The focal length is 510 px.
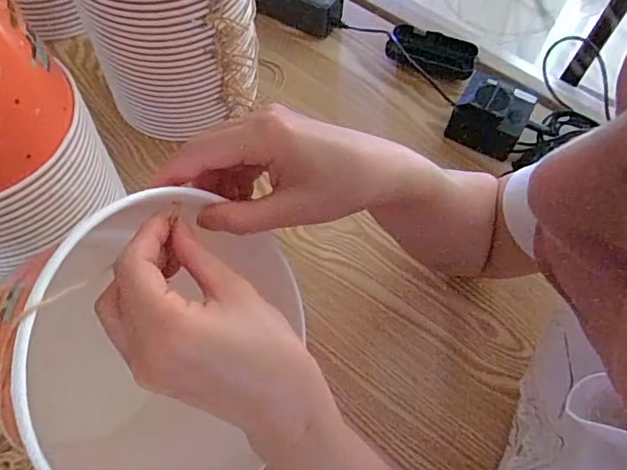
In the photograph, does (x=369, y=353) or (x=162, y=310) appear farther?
(x=369, y=353)

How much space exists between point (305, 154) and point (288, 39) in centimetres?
43.1

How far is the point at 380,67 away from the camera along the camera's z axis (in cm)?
64.2

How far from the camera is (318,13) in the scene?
0.644 m

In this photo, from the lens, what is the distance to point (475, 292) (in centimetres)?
49.9

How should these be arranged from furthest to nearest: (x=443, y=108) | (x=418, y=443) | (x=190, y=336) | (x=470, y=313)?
(x=443, y=108), (x=470, y=313), (x=418, y=443), (x=190, y=336)

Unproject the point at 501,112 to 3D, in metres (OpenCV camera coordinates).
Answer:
(0.201, -0.131, 0.543)

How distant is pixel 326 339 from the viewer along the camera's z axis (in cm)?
46.5

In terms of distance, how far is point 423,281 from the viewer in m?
0.501

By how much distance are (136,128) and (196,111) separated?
71mm

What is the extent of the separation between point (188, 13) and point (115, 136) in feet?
0.589

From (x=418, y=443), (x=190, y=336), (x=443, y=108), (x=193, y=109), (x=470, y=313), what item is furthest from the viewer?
(x=443, y=108)

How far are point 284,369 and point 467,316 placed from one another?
0.967 ft

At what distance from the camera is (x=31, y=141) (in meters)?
0.348

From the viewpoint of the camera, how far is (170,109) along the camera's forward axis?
542mm

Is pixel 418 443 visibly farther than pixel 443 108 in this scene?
No

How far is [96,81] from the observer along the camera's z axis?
61.8cm

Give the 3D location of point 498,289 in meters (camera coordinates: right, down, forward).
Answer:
(0.182, 0.054, 0.499)

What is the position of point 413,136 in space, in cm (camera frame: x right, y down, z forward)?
(11.6, -11.4, 59.0)

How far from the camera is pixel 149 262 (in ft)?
0.756

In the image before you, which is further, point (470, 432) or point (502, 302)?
point (502, 302)

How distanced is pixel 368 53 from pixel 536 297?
364 millimetres

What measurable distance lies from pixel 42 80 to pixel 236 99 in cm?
21.8
